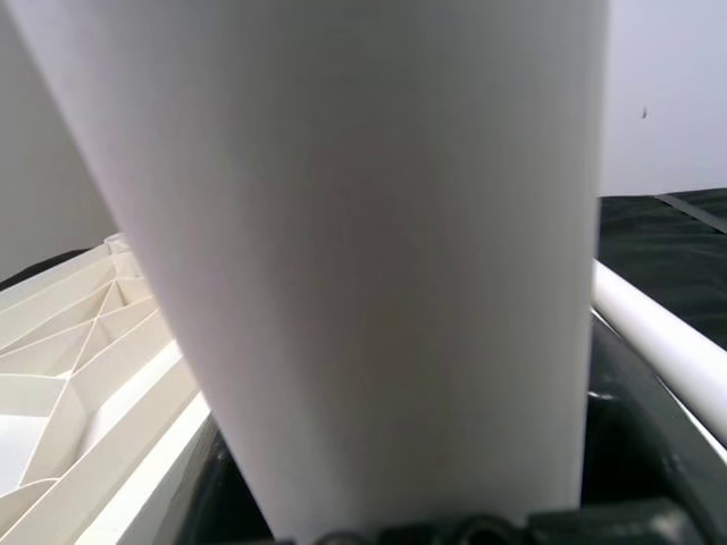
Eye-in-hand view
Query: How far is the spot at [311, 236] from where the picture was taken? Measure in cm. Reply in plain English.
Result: Looking through the camera, the spot at [311, 236] is about 5.0 centimeters away.
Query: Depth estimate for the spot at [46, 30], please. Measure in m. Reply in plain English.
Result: Along the camera's viewing axis, the spot at [46, 30] is 0.045 meters out.
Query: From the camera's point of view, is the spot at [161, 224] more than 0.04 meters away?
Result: Yes.
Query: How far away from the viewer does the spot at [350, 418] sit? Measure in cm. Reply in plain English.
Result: The camera sees the spot at [350, 418] at a depth of 6.0 centimeters.
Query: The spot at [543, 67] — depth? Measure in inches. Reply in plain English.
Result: In this image, the depth of the spot at [543, 67] is roughly 1.8 inches.
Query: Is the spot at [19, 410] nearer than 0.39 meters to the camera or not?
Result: Yes.
